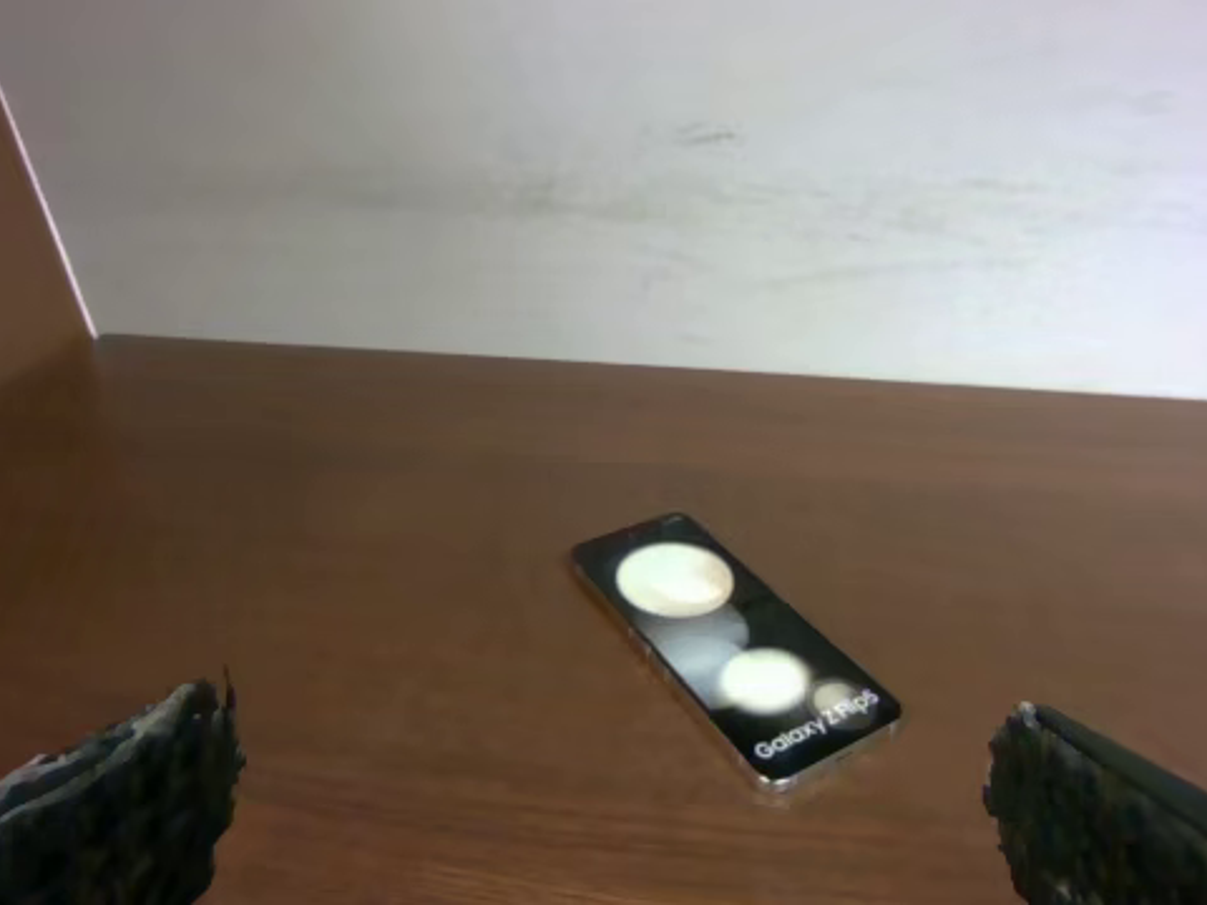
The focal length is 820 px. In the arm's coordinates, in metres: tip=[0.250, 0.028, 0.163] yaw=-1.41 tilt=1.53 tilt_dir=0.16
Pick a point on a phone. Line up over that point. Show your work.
Phone: pixel (783, 692)
Spot straight below the gripper: below the image
Offset right in the image: about 0.061 m
Offset up in the image: about 0.183 m
Image right, in the arm's axes = (cos(yaw), sin(yaw)) = (cos(-1.41), sin(-1.41)) = (0.160, -0.987)
Image up, in the arm's axes = (-sin(yaw), cos(yaw)) = (0.987, 0.160)
Move = offset right * image right + offset up * image up = 0.061 * (0.160, -0.987) + 0.183 * (0.987, 0.160) = (0.190, -0.031) m
New position = tip + move = (0.250, 0.028) + (0.190, -0.031) = (0.440, -0.003) m
Length of the move = sqrt(0.190^2 + (-0.031)^2) = 0.193 m
Lined up before moving (within 0.02 m)? 0.193 >= 0.02, so no
